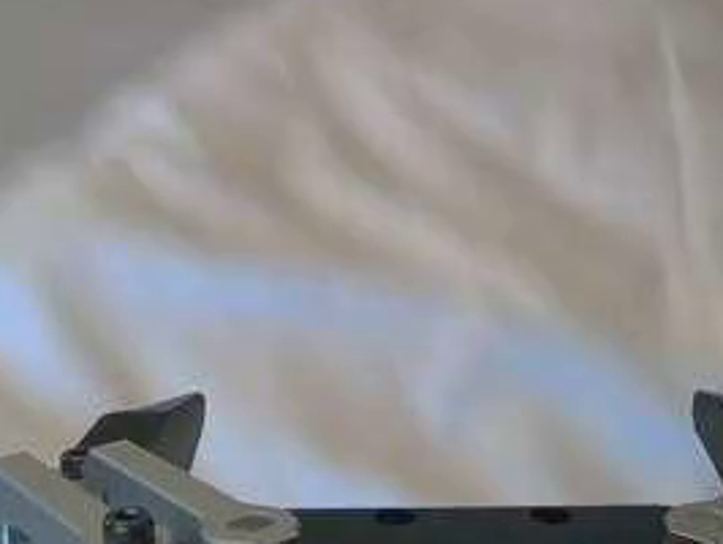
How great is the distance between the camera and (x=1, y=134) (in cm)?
89.1

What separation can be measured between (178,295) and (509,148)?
0.24 m

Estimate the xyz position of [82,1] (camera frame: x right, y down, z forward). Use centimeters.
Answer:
(-33.0, -32.1, 125.4)

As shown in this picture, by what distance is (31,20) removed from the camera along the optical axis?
1.16 metres

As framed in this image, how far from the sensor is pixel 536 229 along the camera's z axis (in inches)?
18.77

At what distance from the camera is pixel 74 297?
1.207 ft

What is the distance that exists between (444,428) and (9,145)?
63.1 centimetres

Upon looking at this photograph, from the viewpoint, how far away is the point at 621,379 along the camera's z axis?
362 millimetres

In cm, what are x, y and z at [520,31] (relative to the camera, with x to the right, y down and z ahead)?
(11.4, -17.2, 75.2)

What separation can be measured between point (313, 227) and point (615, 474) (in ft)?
0.54

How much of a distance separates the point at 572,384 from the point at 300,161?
194 millimetres

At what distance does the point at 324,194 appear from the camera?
0.47 m

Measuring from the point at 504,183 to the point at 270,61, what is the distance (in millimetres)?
177

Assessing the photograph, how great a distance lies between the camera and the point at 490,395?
35.5cm

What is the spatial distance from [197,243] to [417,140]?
0.18m

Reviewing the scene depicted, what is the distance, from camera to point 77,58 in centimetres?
107.8

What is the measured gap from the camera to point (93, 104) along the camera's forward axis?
979mm

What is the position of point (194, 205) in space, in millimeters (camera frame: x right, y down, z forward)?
(-66, -27, 425)
